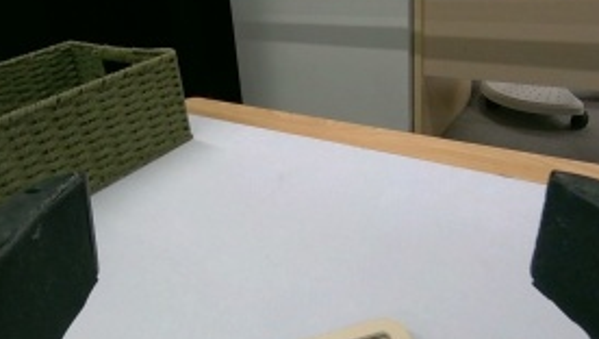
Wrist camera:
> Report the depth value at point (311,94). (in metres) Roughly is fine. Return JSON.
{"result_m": 1.8}
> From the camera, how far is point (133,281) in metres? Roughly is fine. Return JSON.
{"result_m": 0.4}
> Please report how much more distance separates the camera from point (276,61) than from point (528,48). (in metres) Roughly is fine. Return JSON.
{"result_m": 0.5}
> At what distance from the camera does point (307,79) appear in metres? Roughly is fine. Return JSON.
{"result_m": 1.8}
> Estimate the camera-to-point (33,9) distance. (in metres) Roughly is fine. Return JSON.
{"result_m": 1.1}
